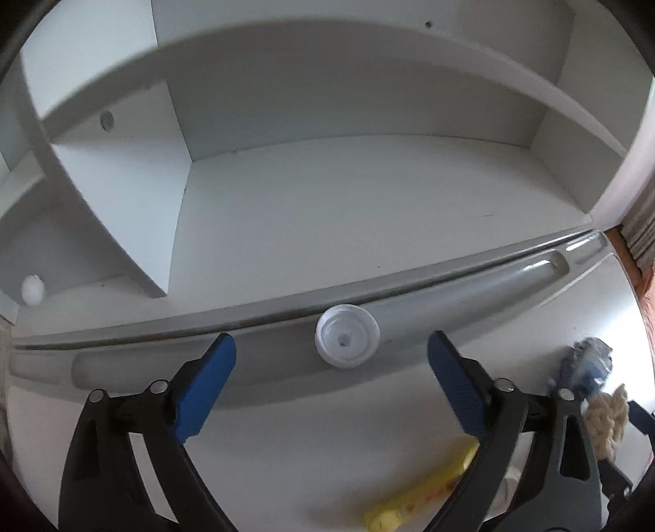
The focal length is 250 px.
1. which one is more distant the surface at column 409, row 71 or the surface at column 476, row 138
surface at column 476, row 138
2. For the surface at column 269, row 408 and the surface at column 197, row 188, which is farther from the camera?
surface at column 197, row 188
3. how far apart the surface at column 269, row 408 and the surface at column 201, row 108
(in centimeters)
22.7
4. Determine whether the surface at column 345, row 168 or the surface at column 495, row 415 is closer to the camera.
surface at column 495, row 415
5. Find the distance between the surface at column 201, row 108 and the camera. (in centimeters)
16.4
6. Estimate the real-world distance between the surface at column 495, row 415 and the surface at column 409, row 71. (in centimeters)
26.2
